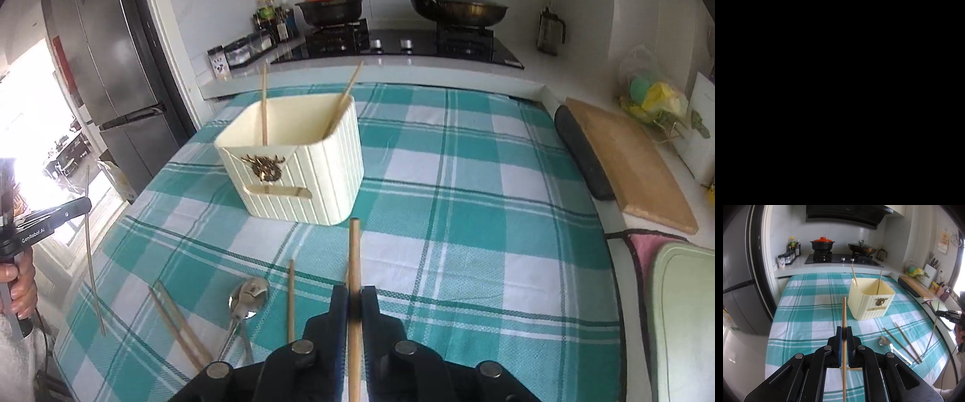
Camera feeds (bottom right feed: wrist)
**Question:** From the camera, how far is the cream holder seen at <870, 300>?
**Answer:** 30.6 cm.

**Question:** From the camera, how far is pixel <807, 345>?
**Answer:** 26.5 cm.

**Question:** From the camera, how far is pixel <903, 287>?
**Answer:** 65.8 cm.

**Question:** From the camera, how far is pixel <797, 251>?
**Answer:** 84.6 cm.

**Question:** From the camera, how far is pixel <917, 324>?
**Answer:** 38.2 cm.

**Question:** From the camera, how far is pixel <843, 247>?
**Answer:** 105.8 cm.

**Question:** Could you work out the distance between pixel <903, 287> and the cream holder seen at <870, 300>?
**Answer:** 56.1 cm.

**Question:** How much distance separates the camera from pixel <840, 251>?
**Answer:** 108.0 cm.

